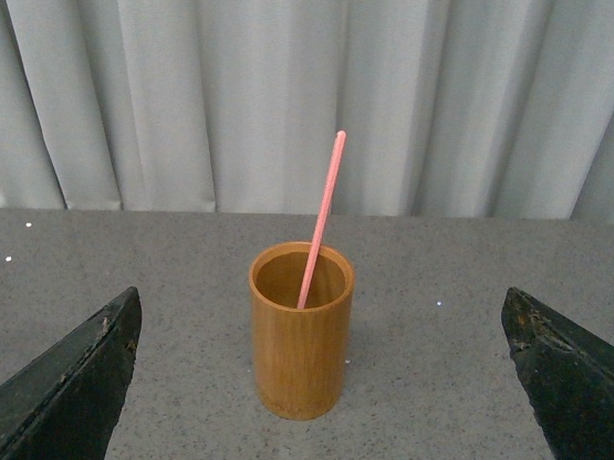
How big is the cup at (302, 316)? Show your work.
True size ≈ 14.8 cm
Edge pixels: (302, 242), (302, 419)
Size in the image = 419 - 242 = 177 px
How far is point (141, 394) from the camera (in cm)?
39.3
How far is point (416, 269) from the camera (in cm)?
54.1
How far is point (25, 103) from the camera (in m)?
0.576
